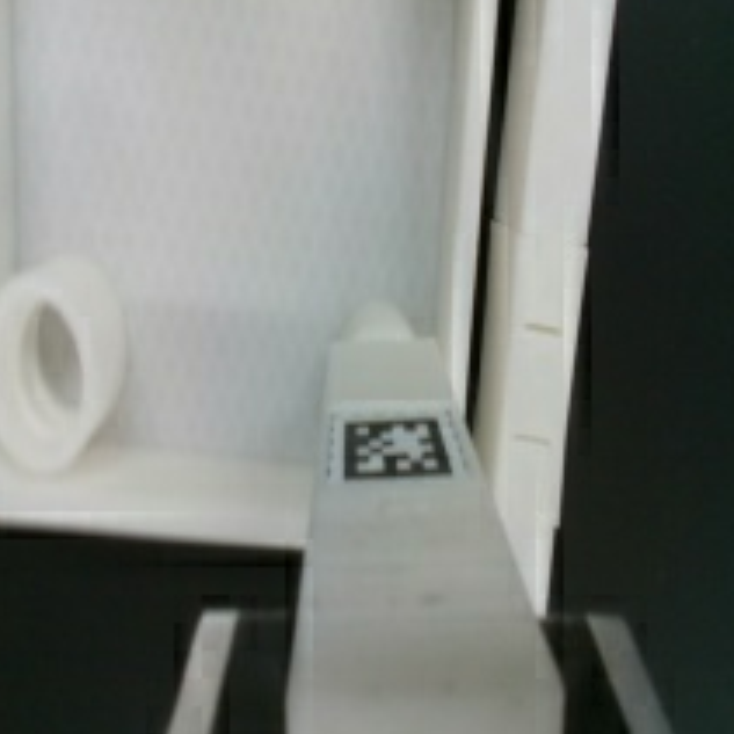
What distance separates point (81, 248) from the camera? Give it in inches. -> 7.1 in.
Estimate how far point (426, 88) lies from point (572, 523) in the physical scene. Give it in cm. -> 10.4 cm.
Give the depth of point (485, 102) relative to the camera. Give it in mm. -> 155 mm.
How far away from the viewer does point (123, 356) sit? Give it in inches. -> 7.2 in.
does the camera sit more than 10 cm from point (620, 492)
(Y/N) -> Y.
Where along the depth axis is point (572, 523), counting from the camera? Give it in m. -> 0.203 m.
